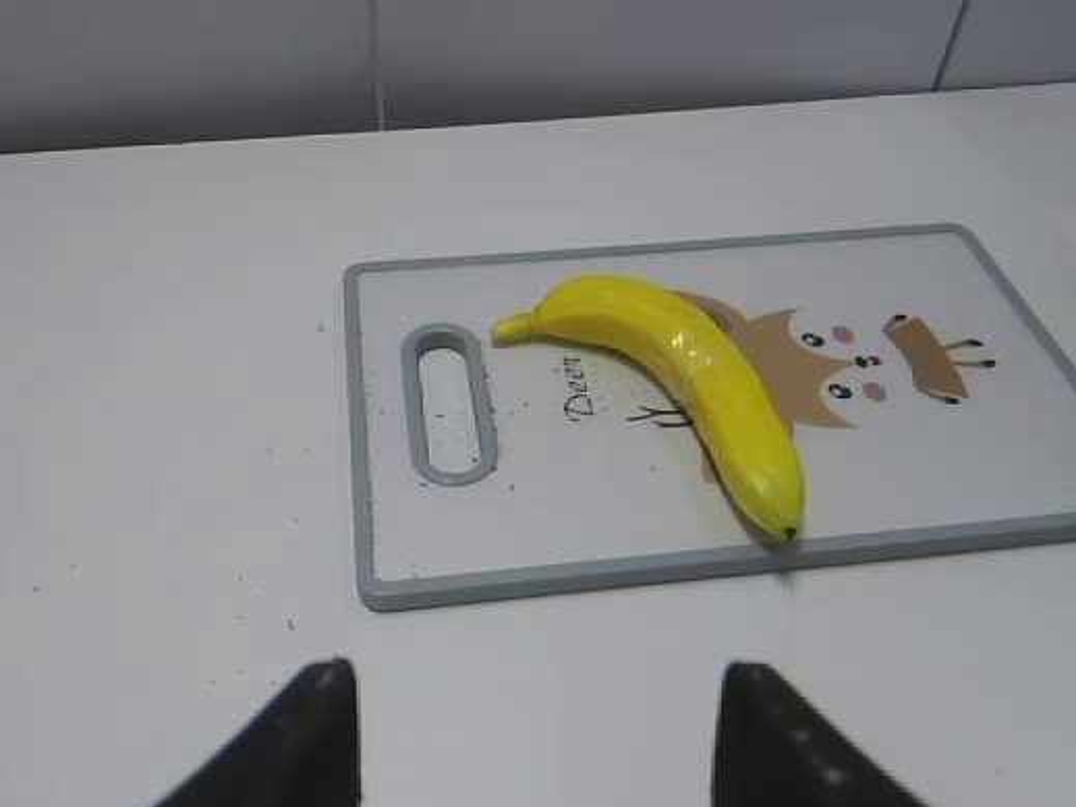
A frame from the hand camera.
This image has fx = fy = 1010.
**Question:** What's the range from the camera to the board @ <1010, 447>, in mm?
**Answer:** 484

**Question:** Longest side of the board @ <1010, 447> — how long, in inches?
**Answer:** 14.3

